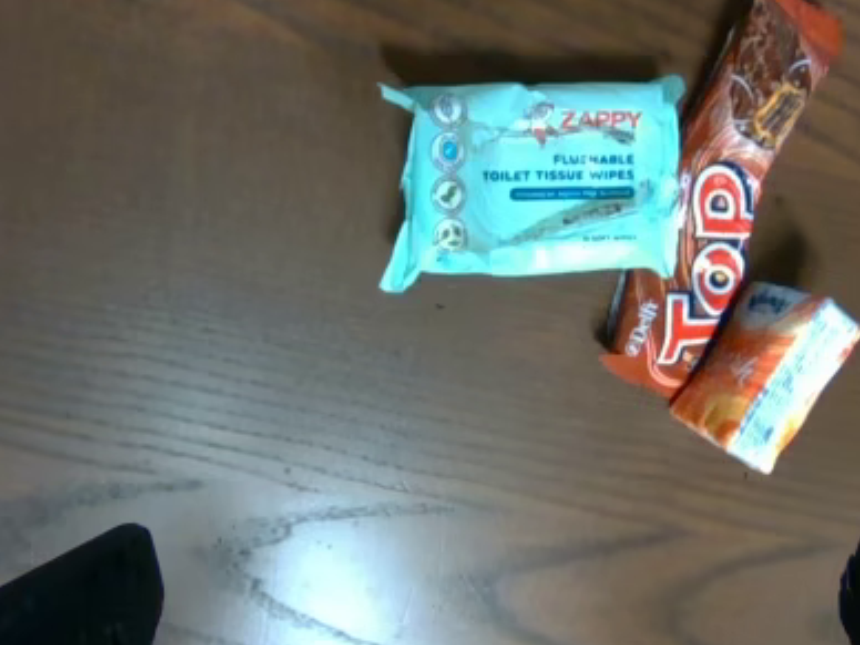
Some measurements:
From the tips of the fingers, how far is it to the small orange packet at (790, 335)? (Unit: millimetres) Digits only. 224
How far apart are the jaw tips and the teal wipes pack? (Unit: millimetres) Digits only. 202
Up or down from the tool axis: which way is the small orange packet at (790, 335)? down
